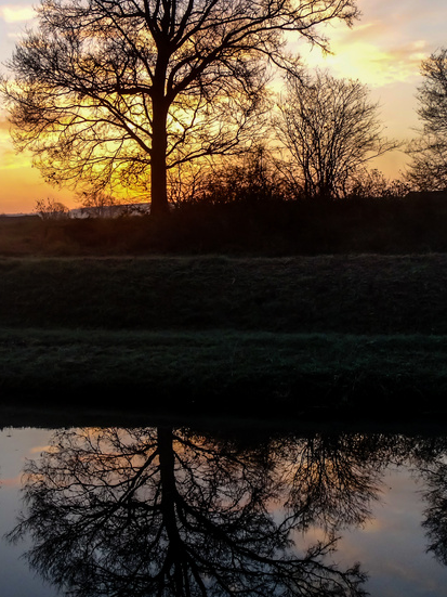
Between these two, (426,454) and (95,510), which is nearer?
(95,510)

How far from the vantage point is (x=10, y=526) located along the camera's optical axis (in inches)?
270

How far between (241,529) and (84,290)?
36.0 ft

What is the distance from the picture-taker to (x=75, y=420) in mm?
10612

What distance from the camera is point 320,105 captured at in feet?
109

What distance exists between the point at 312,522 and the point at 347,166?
2811 centimetres

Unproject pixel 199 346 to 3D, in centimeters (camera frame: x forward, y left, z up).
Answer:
(1328, 46, -92)

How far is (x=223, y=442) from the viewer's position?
9.46m

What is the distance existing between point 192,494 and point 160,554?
1.40m

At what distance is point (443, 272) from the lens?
16.2 meters

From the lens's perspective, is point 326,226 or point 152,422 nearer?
point 152,422

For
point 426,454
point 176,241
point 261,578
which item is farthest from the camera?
point 176,241

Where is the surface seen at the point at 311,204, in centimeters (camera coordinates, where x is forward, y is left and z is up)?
(2218, -280, 302)

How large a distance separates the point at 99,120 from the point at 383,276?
38.3ft

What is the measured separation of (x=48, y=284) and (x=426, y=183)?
16.6 meters

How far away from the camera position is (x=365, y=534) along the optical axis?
6.66 metres

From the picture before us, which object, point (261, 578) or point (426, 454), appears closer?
point (261, 578)

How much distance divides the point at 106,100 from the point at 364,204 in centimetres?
913

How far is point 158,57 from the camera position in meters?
23.3

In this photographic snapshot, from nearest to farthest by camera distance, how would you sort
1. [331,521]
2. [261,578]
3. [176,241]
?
[261,578], [331,521], [176,241]

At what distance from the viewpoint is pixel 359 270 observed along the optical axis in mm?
16592

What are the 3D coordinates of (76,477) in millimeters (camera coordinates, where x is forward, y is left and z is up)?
(8184, 1760, -2132)

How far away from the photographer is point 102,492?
768 cm
